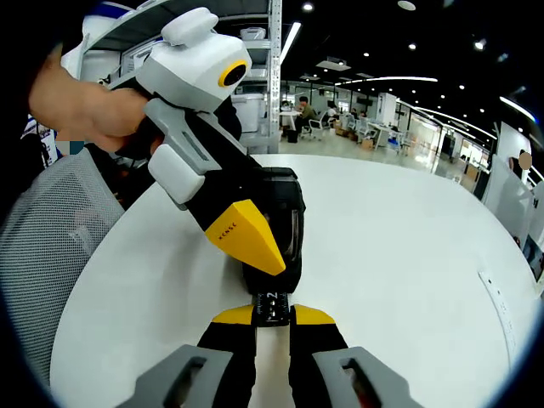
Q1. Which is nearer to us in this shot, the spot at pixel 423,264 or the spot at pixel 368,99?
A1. the spot at pixel 423,264

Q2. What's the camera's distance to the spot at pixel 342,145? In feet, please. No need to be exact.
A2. 12 feet

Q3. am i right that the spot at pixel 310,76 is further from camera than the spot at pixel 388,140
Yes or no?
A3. yes

